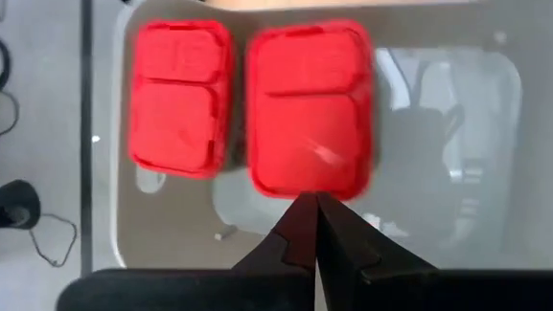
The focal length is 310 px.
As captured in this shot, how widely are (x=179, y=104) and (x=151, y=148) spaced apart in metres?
0.02

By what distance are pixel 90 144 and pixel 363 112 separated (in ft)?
5.42

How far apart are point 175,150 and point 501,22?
0.18 meters

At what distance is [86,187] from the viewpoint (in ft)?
4.99

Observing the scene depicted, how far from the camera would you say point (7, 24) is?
1.63 m

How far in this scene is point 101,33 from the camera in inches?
55.74

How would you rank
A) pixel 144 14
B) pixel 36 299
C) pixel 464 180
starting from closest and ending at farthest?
1. pixel 144 14
2. pixel 464 180
3. pixel 36 299

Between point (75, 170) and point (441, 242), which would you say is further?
point (75, 170)

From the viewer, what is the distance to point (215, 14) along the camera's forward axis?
148mm

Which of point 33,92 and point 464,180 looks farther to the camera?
point 33,92

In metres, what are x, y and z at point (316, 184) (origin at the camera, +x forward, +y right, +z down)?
(0.112, 0.015, 0.010)

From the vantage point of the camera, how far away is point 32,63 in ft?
5.26

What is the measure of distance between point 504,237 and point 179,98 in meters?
0.18

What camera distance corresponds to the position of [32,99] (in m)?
1.63

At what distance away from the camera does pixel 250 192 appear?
8.24 inches

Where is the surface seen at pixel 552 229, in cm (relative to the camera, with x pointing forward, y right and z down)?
(15.5, 14.3, 3.8)

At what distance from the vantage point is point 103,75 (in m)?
1.43

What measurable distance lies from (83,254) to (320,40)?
181.1cm

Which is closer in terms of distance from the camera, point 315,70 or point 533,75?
point 315,70

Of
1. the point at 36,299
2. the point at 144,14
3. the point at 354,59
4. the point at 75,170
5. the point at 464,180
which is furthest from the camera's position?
the point at 36,299

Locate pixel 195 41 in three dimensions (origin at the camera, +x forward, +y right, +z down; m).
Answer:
(0.124, -0.032, -0.045)

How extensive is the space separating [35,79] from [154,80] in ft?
6.29

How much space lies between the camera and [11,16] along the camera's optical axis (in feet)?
5.30
